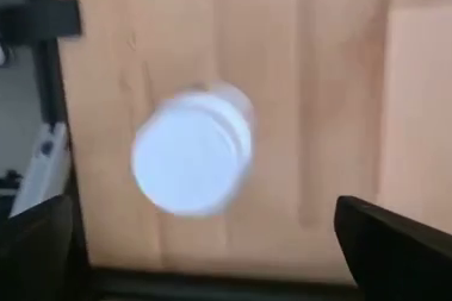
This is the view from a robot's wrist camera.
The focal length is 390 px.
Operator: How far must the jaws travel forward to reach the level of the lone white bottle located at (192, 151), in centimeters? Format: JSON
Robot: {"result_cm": 4.3}
